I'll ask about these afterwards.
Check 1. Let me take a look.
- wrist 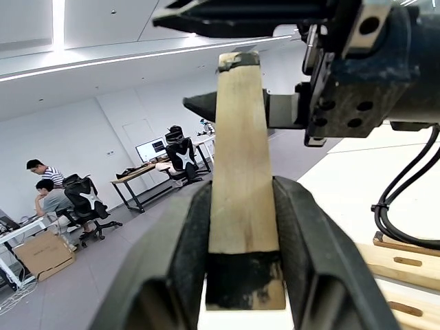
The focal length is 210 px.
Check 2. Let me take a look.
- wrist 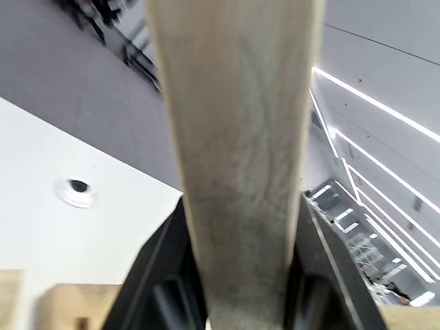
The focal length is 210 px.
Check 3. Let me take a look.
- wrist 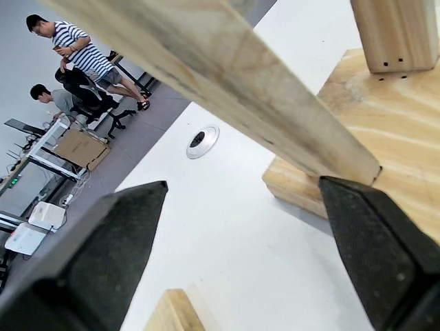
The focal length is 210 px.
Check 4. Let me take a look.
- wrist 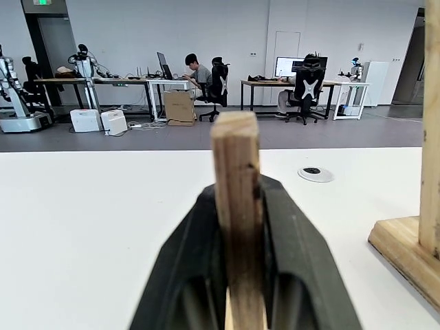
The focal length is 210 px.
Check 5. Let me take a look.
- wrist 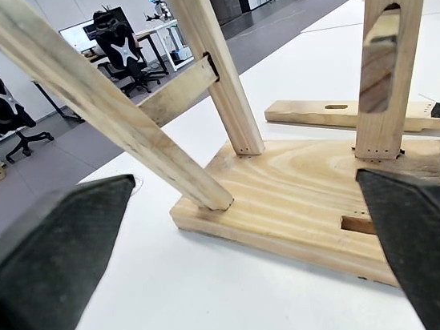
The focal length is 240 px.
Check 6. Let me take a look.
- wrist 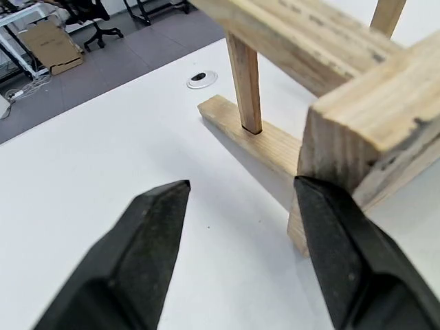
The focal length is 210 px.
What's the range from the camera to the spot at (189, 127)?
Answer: 30.6 centimeters
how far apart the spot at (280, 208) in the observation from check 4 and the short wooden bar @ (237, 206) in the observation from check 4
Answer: 1.4 centimeters
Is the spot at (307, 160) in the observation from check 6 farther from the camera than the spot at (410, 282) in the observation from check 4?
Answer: No
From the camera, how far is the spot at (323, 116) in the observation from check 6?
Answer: 6.3 centimeters
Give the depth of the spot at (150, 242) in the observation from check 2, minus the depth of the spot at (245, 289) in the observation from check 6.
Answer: -10.3 centimeters
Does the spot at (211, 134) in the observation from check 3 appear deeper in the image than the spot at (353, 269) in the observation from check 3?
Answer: Yes
